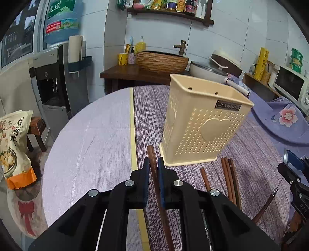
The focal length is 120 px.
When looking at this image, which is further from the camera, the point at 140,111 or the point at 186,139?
the point at 140,111

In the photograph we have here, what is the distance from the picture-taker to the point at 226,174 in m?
0.210

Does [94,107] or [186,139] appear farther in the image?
[94,107]

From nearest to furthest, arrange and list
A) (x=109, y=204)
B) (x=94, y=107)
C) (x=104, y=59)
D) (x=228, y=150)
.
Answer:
(x=109, y=204) → (x=228, y=150) → (x=94, y=107) → (x=104, y=59)

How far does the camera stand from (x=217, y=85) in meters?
0.187

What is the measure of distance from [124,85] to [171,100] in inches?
27.78

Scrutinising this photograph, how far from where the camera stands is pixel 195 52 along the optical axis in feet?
2.888

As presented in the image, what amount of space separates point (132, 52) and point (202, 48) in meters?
0.645

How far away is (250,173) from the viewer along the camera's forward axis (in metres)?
0.215

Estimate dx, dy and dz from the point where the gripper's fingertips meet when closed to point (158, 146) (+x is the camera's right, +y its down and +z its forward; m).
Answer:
(0.010, 0.002, 0.126)

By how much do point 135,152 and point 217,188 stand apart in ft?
0.600

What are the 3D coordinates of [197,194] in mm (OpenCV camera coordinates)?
(26, 39, 61)

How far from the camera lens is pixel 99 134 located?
0.261 meters

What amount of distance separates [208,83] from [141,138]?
0.183 m

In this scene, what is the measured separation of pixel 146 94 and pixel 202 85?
27.5 cm

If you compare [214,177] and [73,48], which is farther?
[73,48]

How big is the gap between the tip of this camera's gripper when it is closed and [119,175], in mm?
99

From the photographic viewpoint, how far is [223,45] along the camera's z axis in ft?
2.525

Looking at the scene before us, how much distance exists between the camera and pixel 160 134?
287mm

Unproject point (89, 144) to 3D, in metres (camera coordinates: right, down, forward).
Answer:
(-0.142, 0.032, 0.233)

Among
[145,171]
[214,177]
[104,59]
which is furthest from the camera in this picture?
[104,59]

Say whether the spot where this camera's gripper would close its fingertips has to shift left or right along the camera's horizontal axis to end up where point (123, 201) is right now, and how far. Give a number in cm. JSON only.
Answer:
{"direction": "left", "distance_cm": 1.7}

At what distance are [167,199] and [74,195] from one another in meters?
0.179

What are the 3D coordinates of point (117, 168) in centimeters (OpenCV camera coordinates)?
(-6.8, 7.0, 20.5)

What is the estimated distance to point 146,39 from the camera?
0.851 meters

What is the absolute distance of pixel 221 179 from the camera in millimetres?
205

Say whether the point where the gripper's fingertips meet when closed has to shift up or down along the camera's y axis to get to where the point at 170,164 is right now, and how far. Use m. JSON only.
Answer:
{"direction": "down", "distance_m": 0.033}
